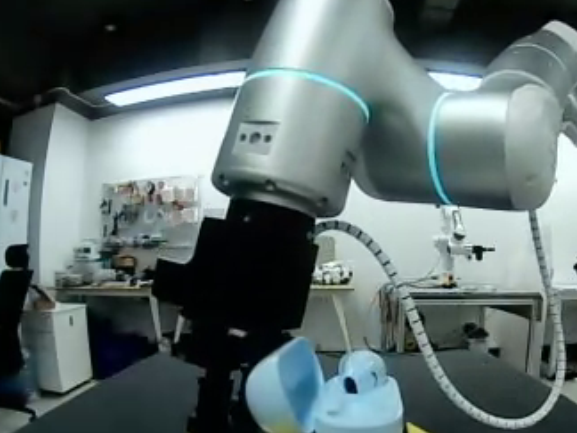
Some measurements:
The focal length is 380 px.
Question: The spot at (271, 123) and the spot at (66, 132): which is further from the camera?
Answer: spot at (66, 132)

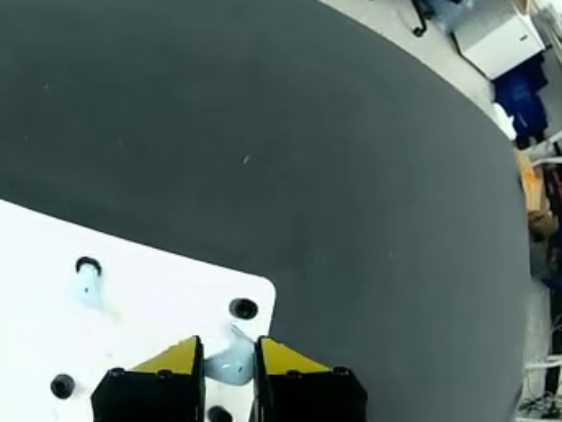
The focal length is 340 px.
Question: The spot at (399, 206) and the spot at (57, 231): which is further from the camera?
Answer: spot at (399, 206)

